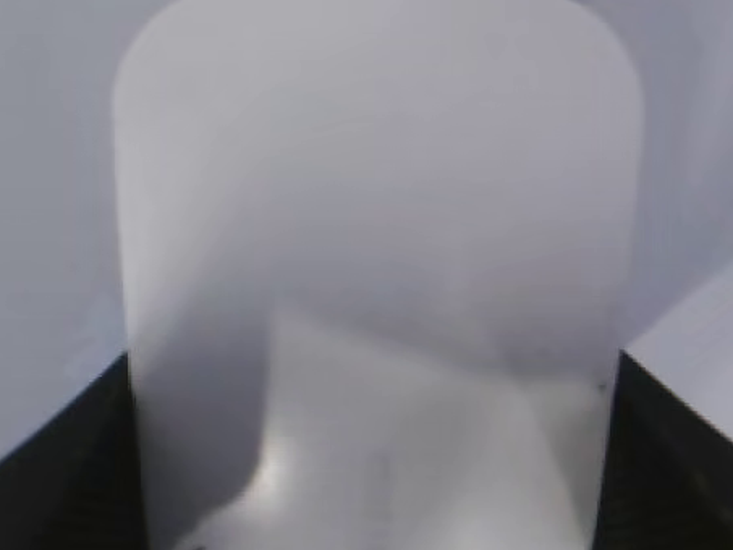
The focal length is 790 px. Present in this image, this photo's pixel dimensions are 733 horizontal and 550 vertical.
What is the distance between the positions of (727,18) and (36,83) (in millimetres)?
98

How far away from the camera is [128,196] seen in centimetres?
9.5

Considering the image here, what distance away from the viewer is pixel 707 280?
0.129 m

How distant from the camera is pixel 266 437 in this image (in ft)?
0.351

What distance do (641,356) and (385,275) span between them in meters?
0.058

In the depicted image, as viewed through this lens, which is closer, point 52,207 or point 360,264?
point 360,264

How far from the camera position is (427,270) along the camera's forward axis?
3.91 inches

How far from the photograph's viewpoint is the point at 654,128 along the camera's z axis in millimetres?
117

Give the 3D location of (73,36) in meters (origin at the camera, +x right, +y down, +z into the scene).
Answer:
(-0.040, -0.033, 0.109)

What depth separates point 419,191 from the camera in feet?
0.314

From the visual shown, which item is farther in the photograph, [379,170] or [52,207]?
[52,207]

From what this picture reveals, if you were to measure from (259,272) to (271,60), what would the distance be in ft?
0.085

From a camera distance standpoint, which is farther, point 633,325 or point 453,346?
point 633,325

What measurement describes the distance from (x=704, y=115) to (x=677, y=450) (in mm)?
54

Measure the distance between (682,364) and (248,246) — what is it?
8.0 centimetres

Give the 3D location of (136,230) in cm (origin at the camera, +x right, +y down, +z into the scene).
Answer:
(-2.8, -0.5, 9.6)

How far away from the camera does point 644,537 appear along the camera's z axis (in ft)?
0.305

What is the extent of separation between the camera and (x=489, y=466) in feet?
0.360

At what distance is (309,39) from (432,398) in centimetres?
4.9

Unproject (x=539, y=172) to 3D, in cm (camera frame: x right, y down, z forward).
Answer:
(2.1, -1.2, 9.5)

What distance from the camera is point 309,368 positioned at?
10.4 cm
